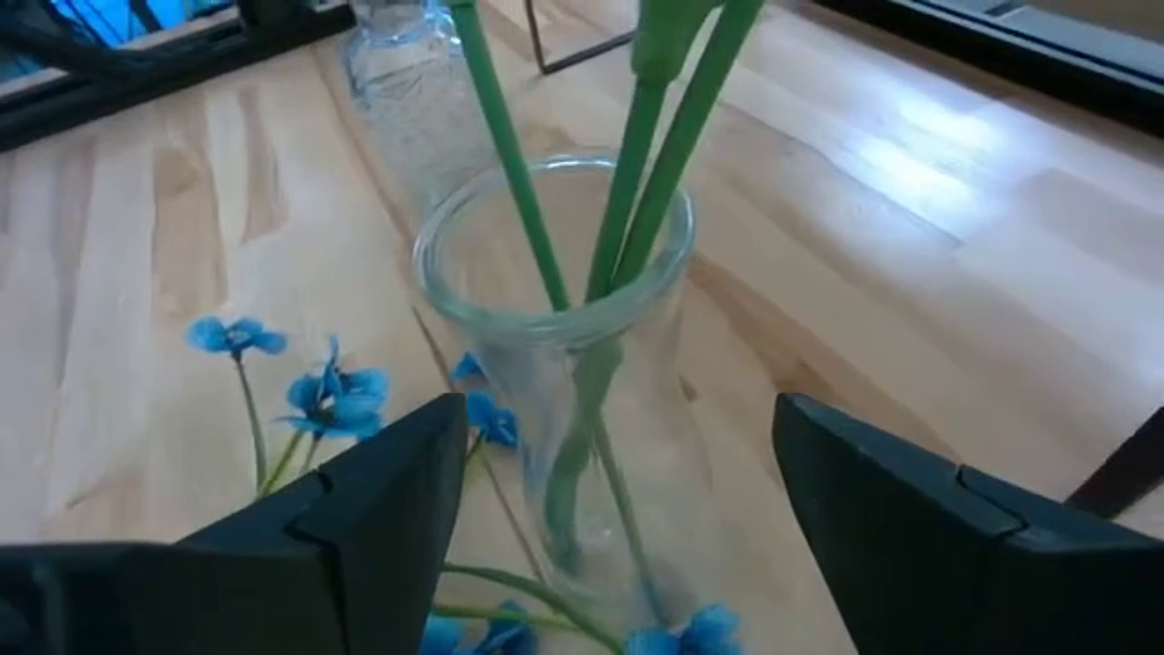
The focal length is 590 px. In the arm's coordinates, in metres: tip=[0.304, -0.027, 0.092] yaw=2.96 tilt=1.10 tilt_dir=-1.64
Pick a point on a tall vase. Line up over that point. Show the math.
Tall vase: at (579, 362)
Going straight down, the gripper lands at: (636, 422)
Error right in the image ≈ -0.006 m
Error up in the image ≈ -0.001 m
Image right, in the arm's axes = (cos(yaw), sin(yaw)) = (cos(2.96), sin(2.96)) = (-0.984, 0.181)
Image up, in the arm's axes = (-sin(yaw), cos(yaw)) = (-0.181, -0.984)
Move = error right × image right + error up × image up = -0.006 × (-0.984, 0.181) + (-0.001) × (-0.181, -0.984) = (0.006, 0.000) m
Target = tip + move = (0.304, -0.027) + (0.006, 0.000) = (0.310, -0.027) m
Length of the move = √(0.006² + 0.000²) = 0.006 m
Lined up to begin with (within 0.02 m)? 0.006 < 0.02, so yes
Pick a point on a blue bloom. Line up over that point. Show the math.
Blue bloom: at (215, 337)
Going straight down, the gripper lands at: (636, 422)
Error right in the image ≈ -0.176 m
Error up in the image ≈ 0.097 m
Image right, in the arm's axes = (cos(yaw), sin(yaw)) = (cos(2.96), sin(2.96)) = (-0.984, 0.181)
Image up, in the arm's axes = (-sin(yaw), cos(yaw)) = (-0.181, -0.984)
Move = error right × image right + error up × image up = -0.176 × (-0.984, 0.181) + 0.097 × (-0.181, -0.984) = (0.156, -0.127) m
Target = tip + move = (0.304, -0.027) + (0.156, -0.127) = (0.460, -0.154) m
Length of the move = √(0.156² + (-0.127)²) = 0.201 m
Lined up to begin with (within 0.02 m)? 0.201 ≥ 0.02, so no
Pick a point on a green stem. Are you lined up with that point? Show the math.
Green stem: at (288, 455)
Going straight down, the gripper lands at: (636, 422)
Error right in the image ≈ -0.155 m
Error up in the image ≈ 0.062 m, after correcting for the viewing angle (in raw pixels, the point is below the landing spot)
Image right, in the arm's axes = (cos(yaw), sin(yaw)) = (cos(2.96), sin(2.96)) = (-0.984, 0.181)
Image up, in the arm's axes = (-sin(yaw), cos(yaw)) = (-0.181, -0.984)
Move = error right × image right + error up × image up = -0.155 × (-0.984, 0.181) + 0.062 × (-0.181, -0.984) = (0.141, -0.089) m
Target = tip + move = (0.304, -0.027) + (0.141, -0.089) = (0.445, -0.116) m
Length of the move = √(0.141² + (-0.089)²) = 0.167 m
Lined up (within 0.02 m)? 0.167 ≥ 0.02, so no
